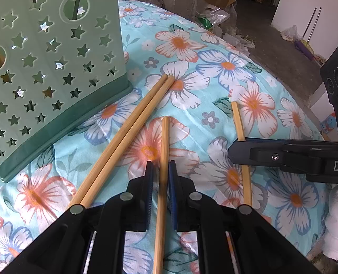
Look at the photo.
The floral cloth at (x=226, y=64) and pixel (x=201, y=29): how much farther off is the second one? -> 4.4 centimeters
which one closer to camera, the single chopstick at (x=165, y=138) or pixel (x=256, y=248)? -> pixel (x=256, y=248)
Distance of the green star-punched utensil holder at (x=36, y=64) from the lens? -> 6.9 centimeters
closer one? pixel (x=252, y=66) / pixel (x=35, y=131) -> pixel (x=35, y=131)
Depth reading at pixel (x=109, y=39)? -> 9.9 centimeters
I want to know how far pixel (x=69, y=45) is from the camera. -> 7.9 centimeters
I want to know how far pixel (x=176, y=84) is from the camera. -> 15.8 centimeters
